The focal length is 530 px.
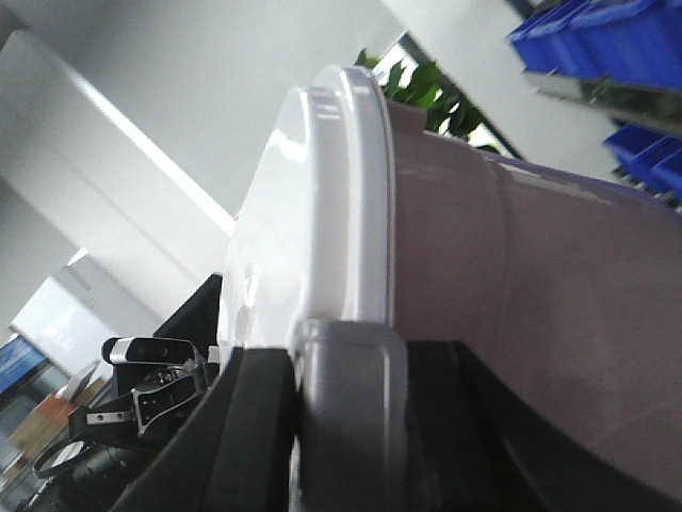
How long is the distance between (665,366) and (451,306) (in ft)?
0.22

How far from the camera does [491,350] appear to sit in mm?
140

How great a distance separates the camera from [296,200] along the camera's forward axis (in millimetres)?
131

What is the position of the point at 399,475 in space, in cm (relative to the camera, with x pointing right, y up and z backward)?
(1.1, -4.1, -9.2)

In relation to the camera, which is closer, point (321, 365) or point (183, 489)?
point (183, 489)

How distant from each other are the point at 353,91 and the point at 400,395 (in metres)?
0.08

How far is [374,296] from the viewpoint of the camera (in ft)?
0.34

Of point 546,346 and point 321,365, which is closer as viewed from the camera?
point 321,365

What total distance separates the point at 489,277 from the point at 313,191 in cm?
5.7

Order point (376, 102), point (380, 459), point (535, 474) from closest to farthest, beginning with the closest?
point (535, 474) → point (380, 459) → point (376, 102)

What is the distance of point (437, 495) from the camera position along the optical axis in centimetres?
7.0

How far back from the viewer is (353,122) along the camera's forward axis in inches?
5.12

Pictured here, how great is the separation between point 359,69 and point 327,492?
0.11 m

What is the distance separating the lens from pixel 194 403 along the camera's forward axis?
36.4 centimetres

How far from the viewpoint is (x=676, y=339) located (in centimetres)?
15.2

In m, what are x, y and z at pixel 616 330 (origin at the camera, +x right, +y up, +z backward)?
(0.079, -0.026, -0.151)

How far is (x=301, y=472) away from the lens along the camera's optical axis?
9.4 centimetres
